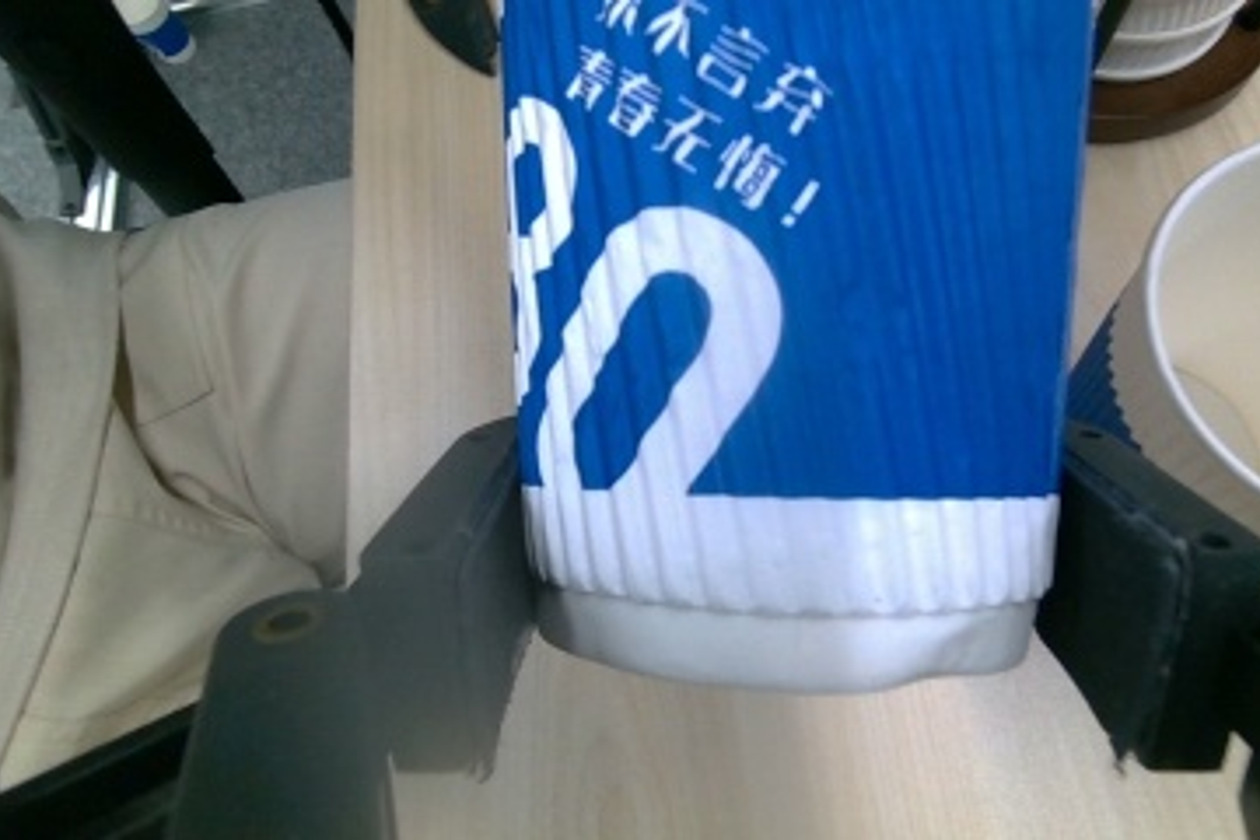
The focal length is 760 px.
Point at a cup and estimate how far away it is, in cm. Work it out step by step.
Pixel: (789, 351)
Endpoints: (516, 346), (1069, 346)
Size in pixels = 1069 - 516 = 553 px
Real size ~ 5.2 cm
Distance = focal length * real size / size in pixels = 760 * 5.2 / 553 = 7.1 cm
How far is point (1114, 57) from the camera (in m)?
0.23
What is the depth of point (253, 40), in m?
1.19
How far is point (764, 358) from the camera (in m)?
0.07
